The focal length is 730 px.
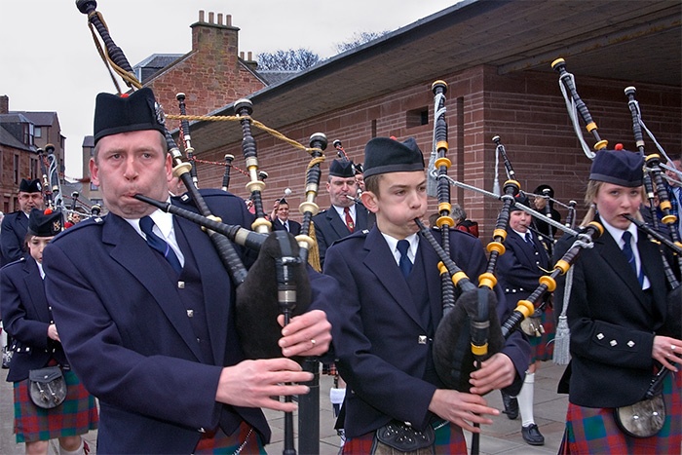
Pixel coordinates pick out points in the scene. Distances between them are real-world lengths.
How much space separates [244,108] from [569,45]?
528cm

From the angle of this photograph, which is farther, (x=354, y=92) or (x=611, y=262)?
(x=354, y=92)

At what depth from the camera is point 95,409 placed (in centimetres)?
439

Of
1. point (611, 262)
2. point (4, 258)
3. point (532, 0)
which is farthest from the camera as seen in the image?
point (4, 258)

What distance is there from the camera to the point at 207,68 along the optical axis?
78.7 ft

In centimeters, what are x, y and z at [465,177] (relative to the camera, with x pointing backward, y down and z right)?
(-753, -52, 129)

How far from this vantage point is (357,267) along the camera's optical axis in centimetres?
254

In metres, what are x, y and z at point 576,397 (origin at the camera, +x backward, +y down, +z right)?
(-3.04, 0.71, 0.99)

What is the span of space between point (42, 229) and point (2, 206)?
36.3 m

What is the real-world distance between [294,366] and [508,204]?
3.64 ft

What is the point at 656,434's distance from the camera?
2.92m

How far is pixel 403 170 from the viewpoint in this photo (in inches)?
100

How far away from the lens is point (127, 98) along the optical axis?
6.54ft

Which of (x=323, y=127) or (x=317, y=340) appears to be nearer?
(x=317, y=340)

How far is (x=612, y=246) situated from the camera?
3.04 metres

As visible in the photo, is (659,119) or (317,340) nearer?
(317,340)

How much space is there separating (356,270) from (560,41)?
478 cm

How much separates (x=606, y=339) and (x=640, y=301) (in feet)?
0.74

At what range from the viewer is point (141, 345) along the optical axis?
1.93 metres

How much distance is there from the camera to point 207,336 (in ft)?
6.49

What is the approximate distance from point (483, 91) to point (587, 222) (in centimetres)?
451

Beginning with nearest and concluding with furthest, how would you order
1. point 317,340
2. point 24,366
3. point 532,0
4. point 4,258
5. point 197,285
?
point 317,340
point 197,285
point 24,366
point 532,0
point 4,258

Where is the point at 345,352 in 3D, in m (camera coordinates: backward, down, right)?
(-2.35, 0.40, 0.01)
